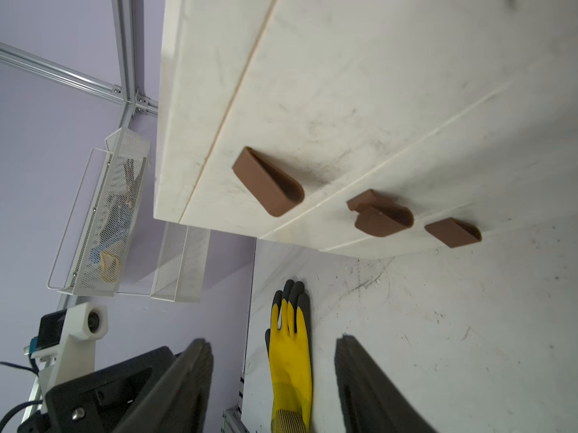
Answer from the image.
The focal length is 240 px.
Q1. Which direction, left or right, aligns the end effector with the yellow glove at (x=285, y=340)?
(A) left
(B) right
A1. (B)

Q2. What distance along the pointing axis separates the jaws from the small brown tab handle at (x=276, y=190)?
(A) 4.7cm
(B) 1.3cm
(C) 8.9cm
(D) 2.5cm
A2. (A)

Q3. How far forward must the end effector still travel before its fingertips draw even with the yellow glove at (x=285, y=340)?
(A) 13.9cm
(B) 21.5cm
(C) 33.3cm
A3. (B)

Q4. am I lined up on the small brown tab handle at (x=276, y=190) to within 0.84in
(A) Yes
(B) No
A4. (B)

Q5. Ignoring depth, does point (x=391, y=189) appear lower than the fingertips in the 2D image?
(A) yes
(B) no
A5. (B)

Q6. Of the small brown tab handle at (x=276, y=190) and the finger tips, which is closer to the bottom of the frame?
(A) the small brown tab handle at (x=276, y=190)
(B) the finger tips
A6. (B)

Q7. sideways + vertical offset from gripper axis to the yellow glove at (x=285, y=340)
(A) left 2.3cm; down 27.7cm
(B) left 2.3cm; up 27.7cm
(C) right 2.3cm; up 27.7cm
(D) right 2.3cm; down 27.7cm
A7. (D)

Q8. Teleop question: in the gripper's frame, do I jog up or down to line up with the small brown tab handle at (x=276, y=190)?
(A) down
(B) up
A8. (B)

